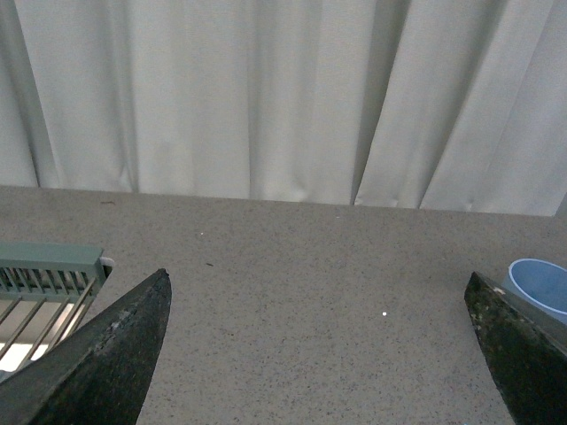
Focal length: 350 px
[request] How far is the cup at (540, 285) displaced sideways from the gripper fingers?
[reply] 280 millimetres right
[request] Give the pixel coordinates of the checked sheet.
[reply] Not in the image
